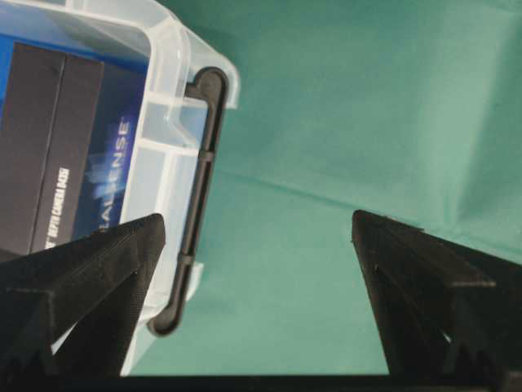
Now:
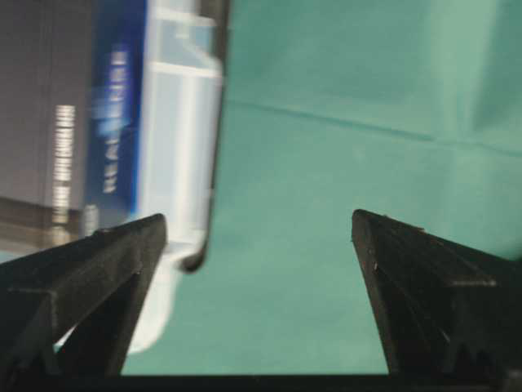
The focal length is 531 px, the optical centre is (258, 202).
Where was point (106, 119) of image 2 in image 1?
[104, 183]
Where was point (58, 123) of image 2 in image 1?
[56, 184]
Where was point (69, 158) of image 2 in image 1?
[58, 216]
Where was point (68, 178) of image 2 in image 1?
[55, 235]
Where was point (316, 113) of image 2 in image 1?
[308, 191]
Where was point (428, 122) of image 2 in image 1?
[416, 208]
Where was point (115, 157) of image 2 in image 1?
[107, 218]
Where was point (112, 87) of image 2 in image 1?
[114, 154]
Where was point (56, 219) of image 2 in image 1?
hidden
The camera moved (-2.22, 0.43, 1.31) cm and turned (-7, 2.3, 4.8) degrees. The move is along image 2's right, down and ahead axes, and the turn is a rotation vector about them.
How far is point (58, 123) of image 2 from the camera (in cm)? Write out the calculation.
Same point in image 1: (56, 184)
Lens distortion: small
With the camera's turn undone = (56, 184) rotated by (7, -2.3, -4.8) degrees = (25, 136)
Disparity in x = 25 - 58 = -33 px
Pixels from centre = 25 - 258 = -233 px
Depth = (focal length * move right - pixels from centre * move ahead) / disparity = (531 * (-2.22) - (-233) * 1.31) / (-33) = (-1178.82 - (-305.23)) / (-33) = -873.59 / (-33) = 26.5 cm
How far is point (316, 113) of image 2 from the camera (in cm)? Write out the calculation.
Same point in image 1: (308, 191)
Lens distortion: small
With the camera's turn undone = (308, 191) rotated by (7, -2.3, -4.8) degrees = (283, 122)
Disparity in x = 283 - 316 = -33 px
Pixels from centre = 283 - 258 = 25 px
Depth = (focal length * move right - pixels from centre * move ahead) / disparity = (531 * (-2.22) - 25 * 1.31) / (-33) = (-1178.82 - 32.75) / (-33) = -1211.57 / (-33) = 36.7 cm
